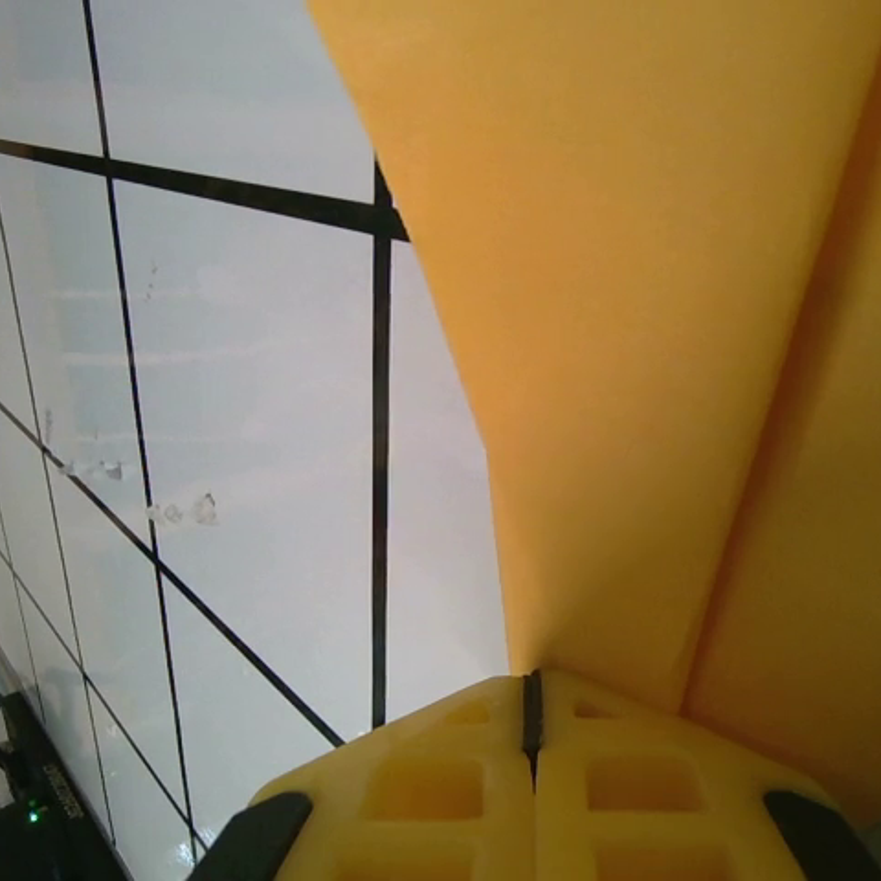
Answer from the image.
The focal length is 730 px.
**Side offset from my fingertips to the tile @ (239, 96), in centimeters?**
left: 4.7 centimeters

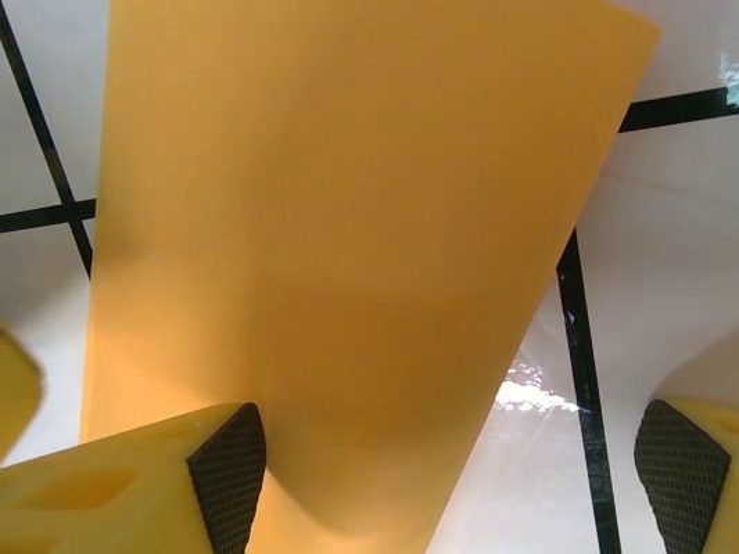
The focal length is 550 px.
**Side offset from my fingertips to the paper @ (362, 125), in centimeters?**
left: 1.5 centimeters

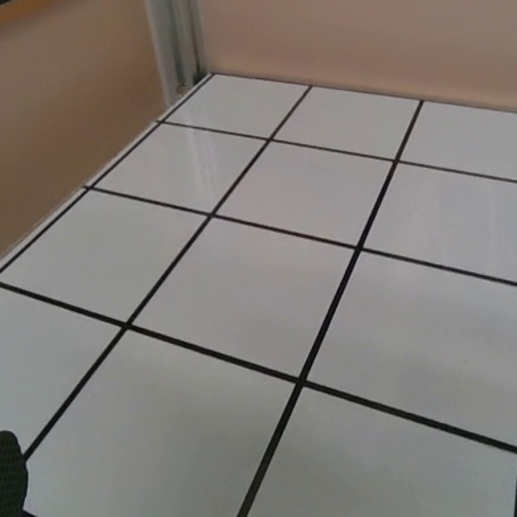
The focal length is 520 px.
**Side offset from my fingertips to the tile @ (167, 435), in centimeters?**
left: 4.8 centimeters

